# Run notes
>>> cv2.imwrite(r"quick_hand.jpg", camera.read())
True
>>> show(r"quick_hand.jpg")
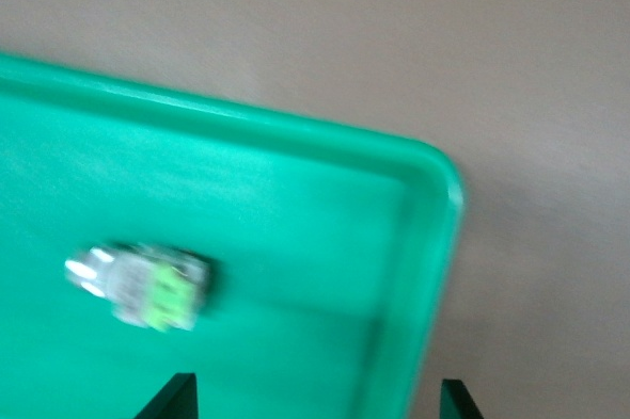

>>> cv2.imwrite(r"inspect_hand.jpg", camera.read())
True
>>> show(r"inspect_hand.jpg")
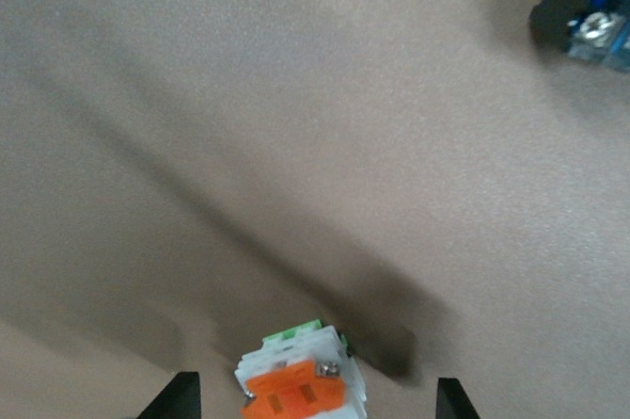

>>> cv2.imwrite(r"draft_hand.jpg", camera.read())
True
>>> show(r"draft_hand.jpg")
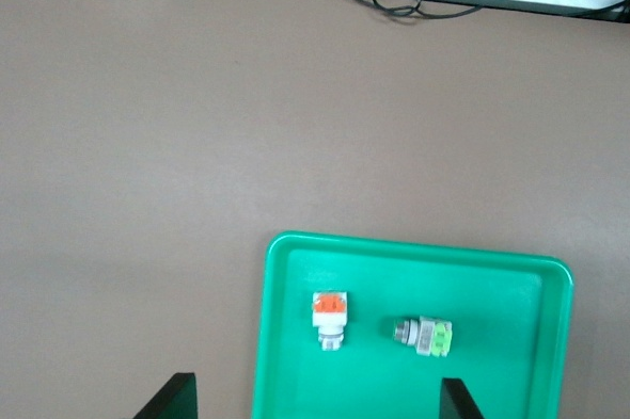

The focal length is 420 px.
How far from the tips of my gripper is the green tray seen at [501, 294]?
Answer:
around 36.3 centimeters
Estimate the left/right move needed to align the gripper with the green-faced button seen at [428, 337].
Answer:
10.1 centimeters to the right
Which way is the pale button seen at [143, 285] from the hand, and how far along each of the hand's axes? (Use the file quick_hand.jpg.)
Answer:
9.1 centimeters to the left, 3.8 centimeters up and 4.6 centimeters forward
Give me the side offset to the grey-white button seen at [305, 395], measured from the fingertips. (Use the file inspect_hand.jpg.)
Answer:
0.2 centimeters to the left
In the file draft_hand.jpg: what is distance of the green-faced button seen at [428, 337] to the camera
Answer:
around 45.0 centimeters
